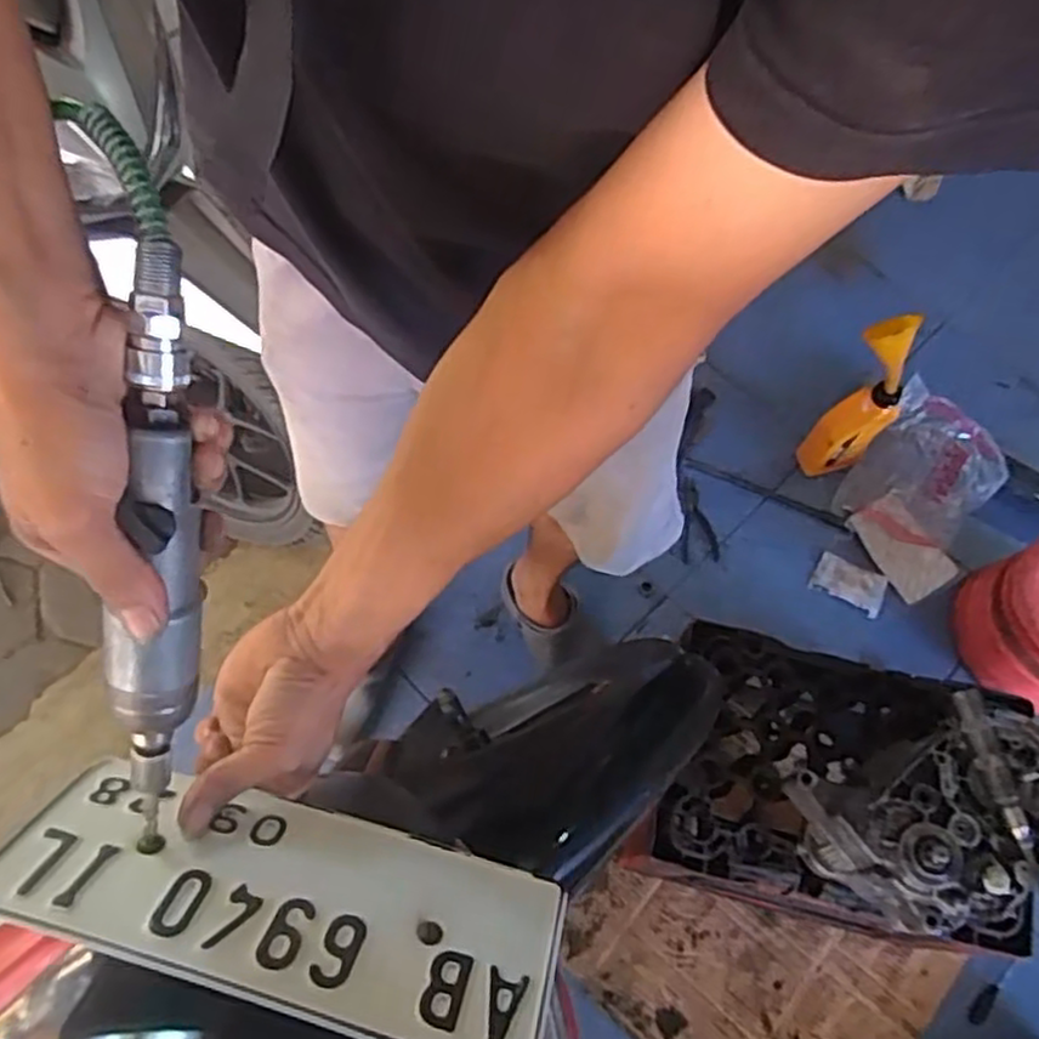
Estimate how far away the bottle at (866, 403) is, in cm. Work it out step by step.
Edge pixels: (915, 314), (820, 476)
Physical span across the line of sight ≈ 30.1 cm
Span in pixels = √((915 − 820)² + (476 − 314)²) = 188 px
Focal length ≈ 830 px
Depth = focal length × physical span ÷ span in pixels = 830 × 30.1 ÷ 188 = 132.9 cm
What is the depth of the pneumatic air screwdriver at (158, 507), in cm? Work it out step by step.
Edge pixels: (154, 236), (150, 853)
Physical span across the line of sight ≈ 26.1 cm
Span in pixels = √((154 − 150)² + (853 − 236)²) = 617 px
Depth = focal length × physical span ÷ span in pixels = 830 × 26.1 ÷ 617 = 35.1 cm
